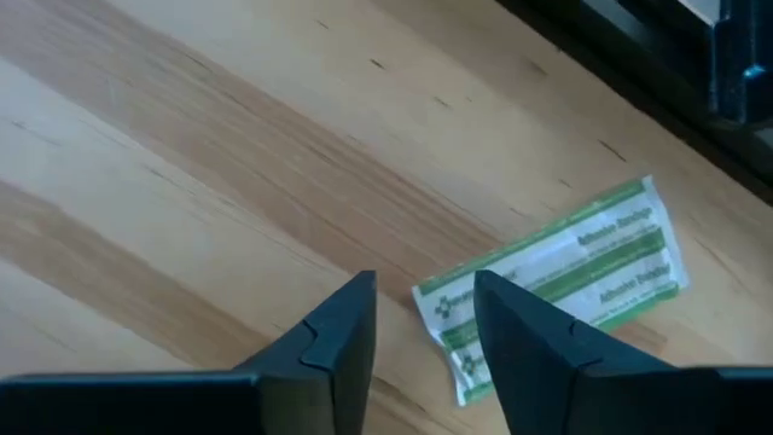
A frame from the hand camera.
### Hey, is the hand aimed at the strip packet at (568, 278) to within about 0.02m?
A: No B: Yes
A

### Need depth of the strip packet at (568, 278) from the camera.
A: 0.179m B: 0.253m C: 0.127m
C

